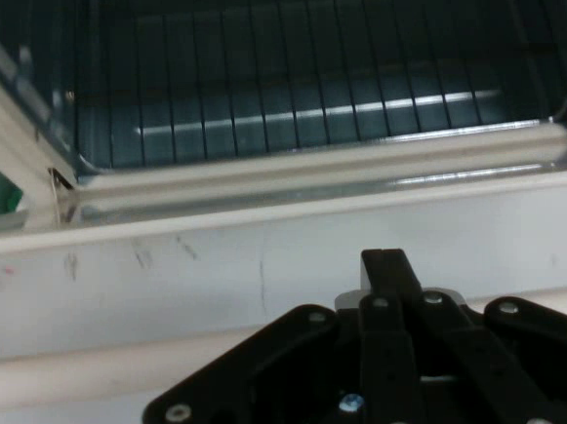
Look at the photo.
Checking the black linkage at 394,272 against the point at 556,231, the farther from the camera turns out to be the point at 556,231.
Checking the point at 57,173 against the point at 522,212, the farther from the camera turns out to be the point at 522,212.
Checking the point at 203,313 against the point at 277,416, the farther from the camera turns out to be the point at 203,313.
